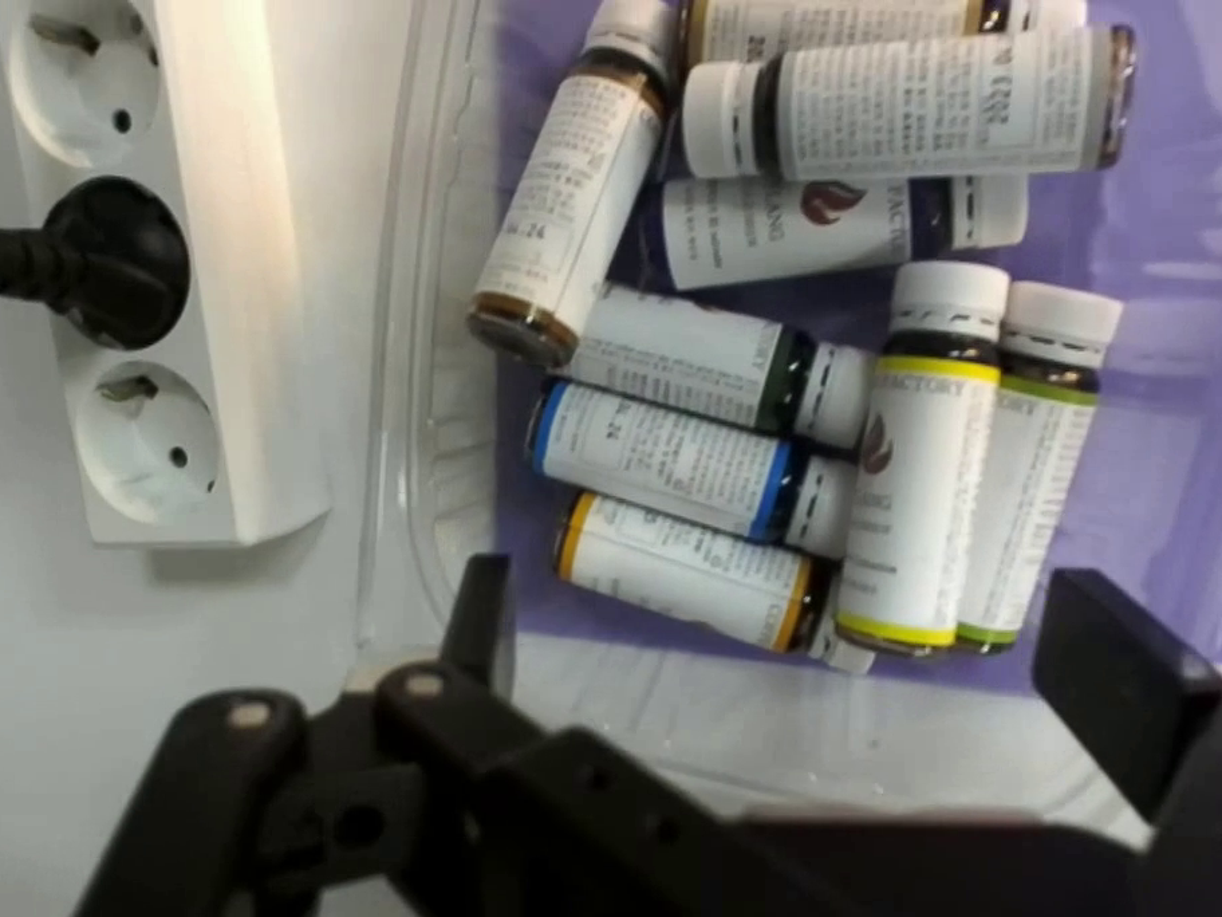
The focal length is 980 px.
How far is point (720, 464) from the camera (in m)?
0.215
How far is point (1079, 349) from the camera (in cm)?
19.2
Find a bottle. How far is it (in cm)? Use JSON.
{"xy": [555, 250], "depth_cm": 19.4}
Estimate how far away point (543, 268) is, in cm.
19.3
